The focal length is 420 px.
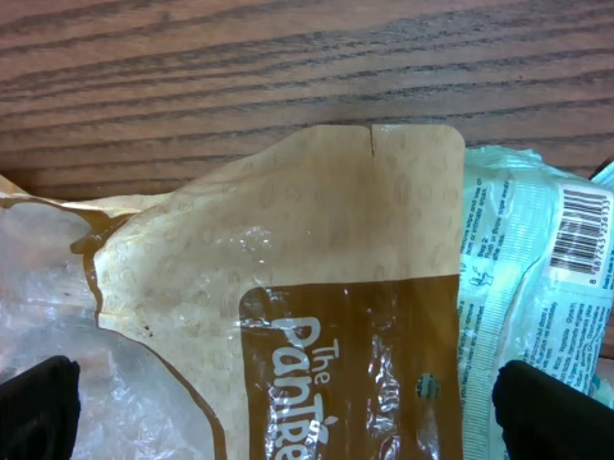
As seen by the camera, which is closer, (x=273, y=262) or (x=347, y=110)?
(x=273, y=262)

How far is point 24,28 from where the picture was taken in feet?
0.53

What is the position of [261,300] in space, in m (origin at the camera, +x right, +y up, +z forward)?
(-0.012, -0.019, 0.112)

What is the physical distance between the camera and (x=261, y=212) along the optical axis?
0.11m

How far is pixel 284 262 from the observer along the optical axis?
4.42 inches

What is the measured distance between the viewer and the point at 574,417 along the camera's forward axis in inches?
2.77

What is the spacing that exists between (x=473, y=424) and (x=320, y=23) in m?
0.14

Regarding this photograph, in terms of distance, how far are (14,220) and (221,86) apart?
0.282ft

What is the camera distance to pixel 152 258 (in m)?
0.12

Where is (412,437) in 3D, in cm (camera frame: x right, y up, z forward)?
(3.1, -6.2, 12.4)

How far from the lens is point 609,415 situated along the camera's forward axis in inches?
2.70

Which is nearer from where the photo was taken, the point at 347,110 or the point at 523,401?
the point at 523,401

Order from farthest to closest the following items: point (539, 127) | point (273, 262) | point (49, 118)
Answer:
point (49, 118), point (539, 127), point (273, 262)

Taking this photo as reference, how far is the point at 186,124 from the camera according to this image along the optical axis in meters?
0.16

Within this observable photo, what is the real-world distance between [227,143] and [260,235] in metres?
0.06

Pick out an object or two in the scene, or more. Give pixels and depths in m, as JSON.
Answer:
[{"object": "teal pack", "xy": [532, 307], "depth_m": 0.125}, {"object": "brown pouch", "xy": [315, 257], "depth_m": 0.113}]

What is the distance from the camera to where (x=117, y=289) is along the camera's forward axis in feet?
0.40

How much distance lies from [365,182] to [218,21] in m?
0.09
